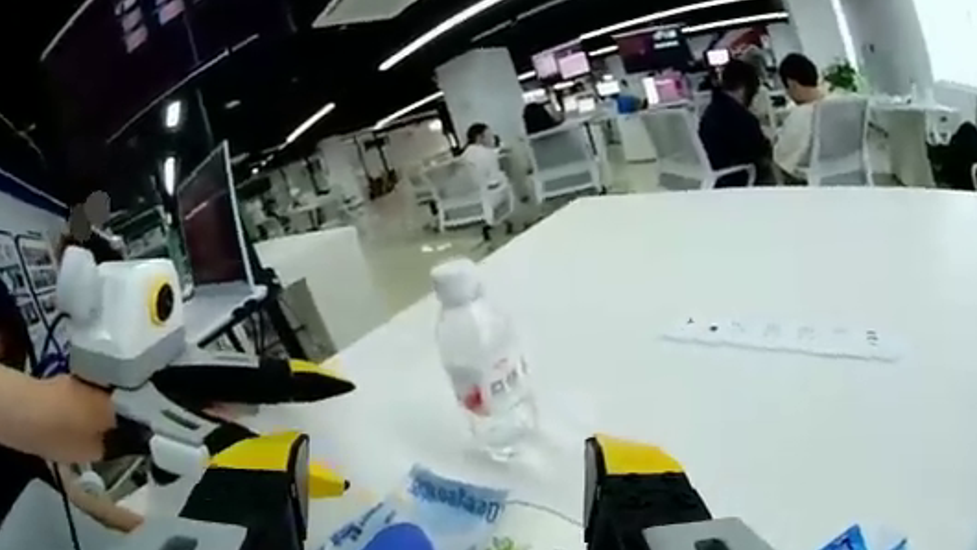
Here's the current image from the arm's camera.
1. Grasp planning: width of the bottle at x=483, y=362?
Just about 5.4 cm.
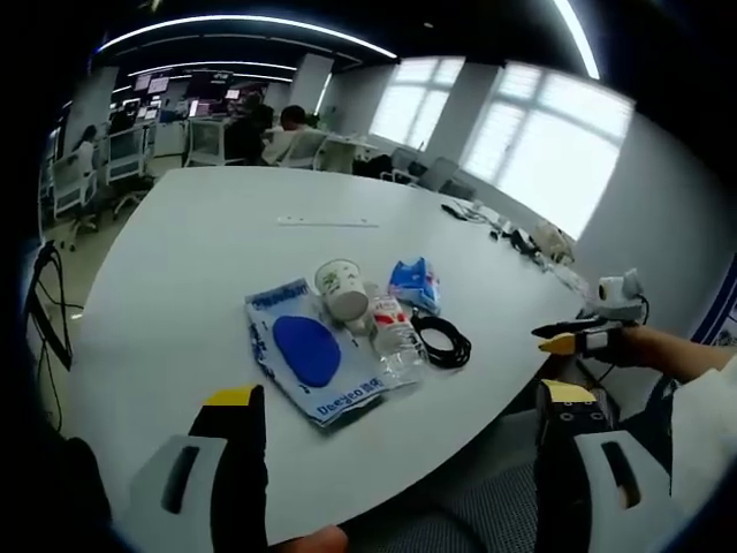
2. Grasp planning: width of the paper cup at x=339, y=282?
Just about 5.9 cm.
